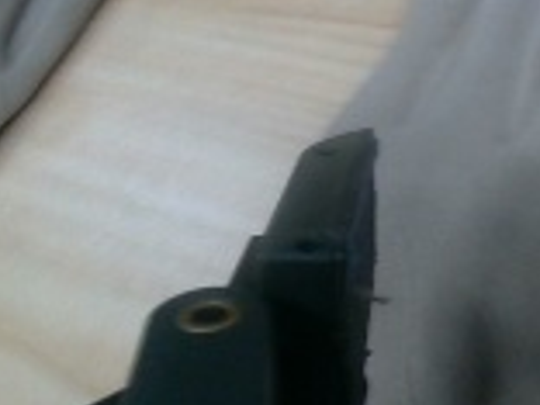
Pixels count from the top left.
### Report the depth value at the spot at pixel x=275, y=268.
73 millimetres

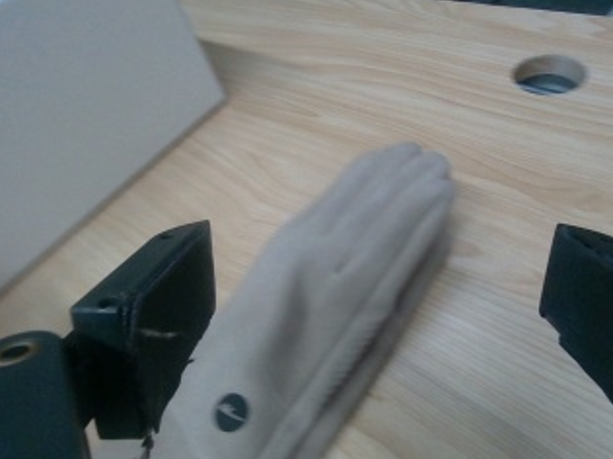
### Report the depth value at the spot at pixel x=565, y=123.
265 millimetres

